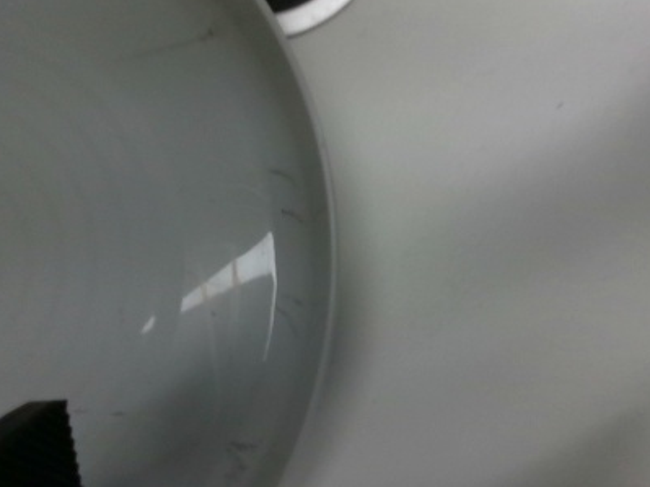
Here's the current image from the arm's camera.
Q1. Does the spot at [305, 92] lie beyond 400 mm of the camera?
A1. No

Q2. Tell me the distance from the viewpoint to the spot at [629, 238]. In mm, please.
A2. 148 mm

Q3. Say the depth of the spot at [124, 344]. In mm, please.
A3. 159 mm

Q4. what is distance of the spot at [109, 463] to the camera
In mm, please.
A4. 157 mm

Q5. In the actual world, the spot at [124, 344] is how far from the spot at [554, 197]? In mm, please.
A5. 96 mm

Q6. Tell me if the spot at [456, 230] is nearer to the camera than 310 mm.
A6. Yes

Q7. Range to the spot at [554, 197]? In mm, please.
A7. 151 mm

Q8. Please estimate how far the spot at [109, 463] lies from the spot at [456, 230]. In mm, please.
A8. 88 mm

